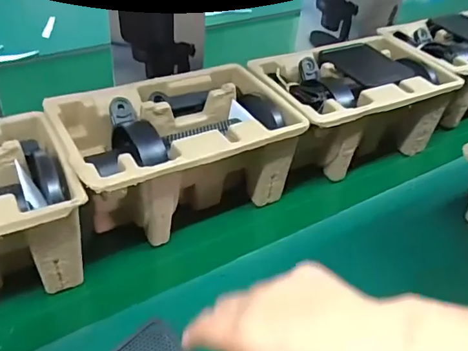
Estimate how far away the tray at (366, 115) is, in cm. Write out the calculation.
Edge pixels: (247, 63), (463, 85)
Real size: about 27.3 cm
Size in the image = sqrt((463 - 247)^2 + (85 - 63)^2) = 217 px
Focal length: about 470 px
Distance = focal length * real size / size in the image = 470 * 27.3 / 217 = 59.1 cm
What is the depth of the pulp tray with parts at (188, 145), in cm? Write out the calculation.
Edge pixels: (73, 170), (309, 126)
Real size: about 25.1 cm
Size in the image = sqrt((309 - 73)^2 + (170 - 126)^2) = 240 px
Distance = focal length * real size / size in the image = 470 * 25.1 / 240 = 49.2 cm
